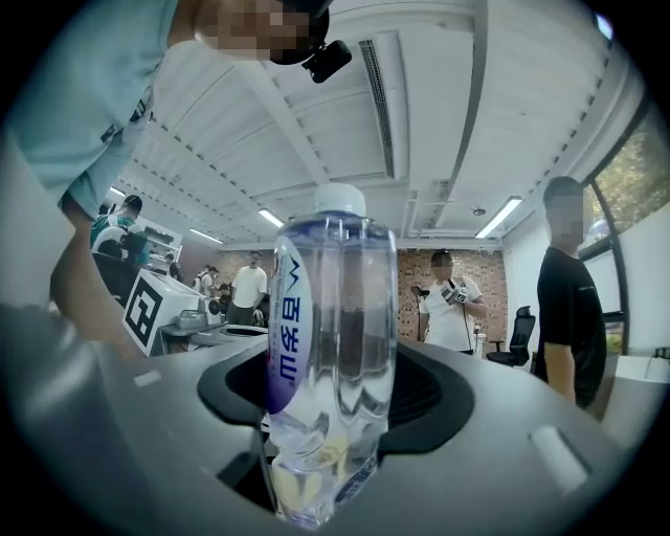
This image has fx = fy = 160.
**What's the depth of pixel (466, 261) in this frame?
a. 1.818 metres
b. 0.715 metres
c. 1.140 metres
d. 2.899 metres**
d. 2.899 metres

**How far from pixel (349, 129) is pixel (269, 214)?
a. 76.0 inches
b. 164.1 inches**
a. 76.0 inches

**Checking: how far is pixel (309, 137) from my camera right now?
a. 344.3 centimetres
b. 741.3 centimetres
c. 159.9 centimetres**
c. 159.9 centimetres

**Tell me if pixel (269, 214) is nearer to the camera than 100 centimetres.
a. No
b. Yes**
a. No

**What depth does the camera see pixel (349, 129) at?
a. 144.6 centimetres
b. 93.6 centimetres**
a. 144.6 centimetres

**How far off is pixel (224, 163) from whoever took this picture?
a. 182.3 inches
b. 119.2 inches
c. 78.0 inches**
c. 78.0 inches

